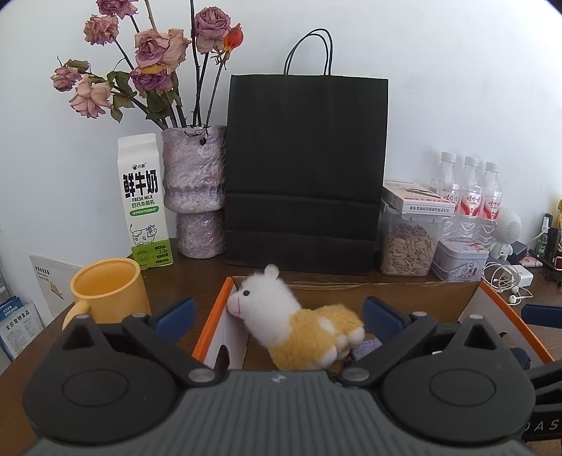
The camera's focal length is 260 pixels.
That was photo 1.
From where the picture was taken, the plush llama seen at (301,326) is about 21.4 cm away.
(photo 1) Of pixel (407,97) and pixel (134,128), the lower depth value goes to pixel (407,97).
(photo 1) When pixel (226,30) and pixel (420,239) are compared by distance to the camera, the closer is pixel (226,30).
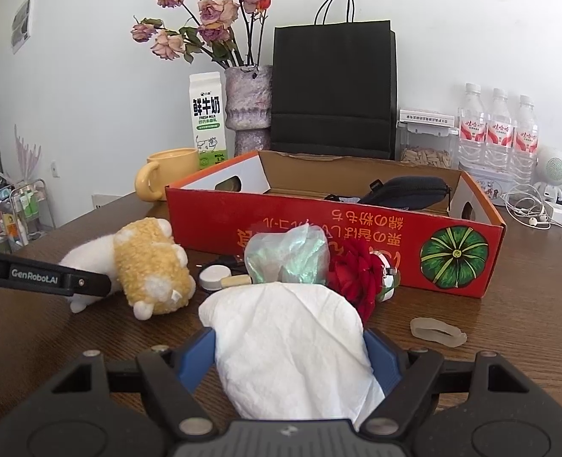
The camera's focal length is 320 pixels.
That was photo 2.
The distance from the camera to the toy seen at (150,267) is 21.7 cm.
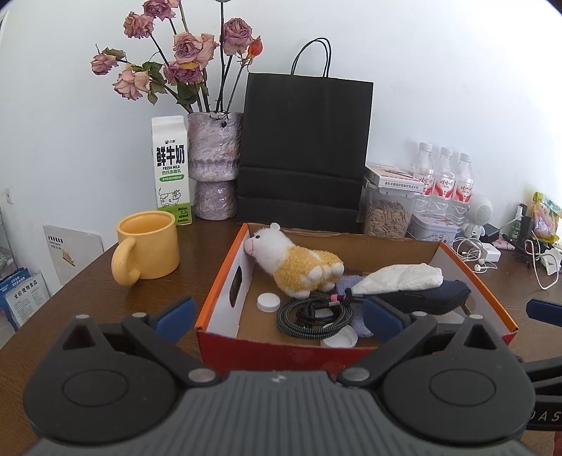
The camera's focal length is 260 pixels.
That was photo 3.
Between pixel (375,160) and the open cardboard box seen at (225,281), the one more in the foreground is the open cardboard box seen at (225,281).
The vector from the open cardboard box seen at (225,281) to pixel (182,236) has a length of 27.5 cm.
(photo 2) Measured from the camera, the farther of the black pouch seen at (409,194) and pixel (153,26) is pixel (153,26).
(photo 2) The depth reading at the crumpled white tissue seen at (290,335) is 13.2 cm.
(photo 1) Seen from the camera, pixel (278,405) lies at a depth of 4.9 cm.
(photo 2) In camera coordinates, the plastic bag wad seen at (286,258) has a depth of 21.7 cm.
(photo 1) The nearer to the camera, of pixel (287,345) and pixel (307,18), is pixel (287,345).
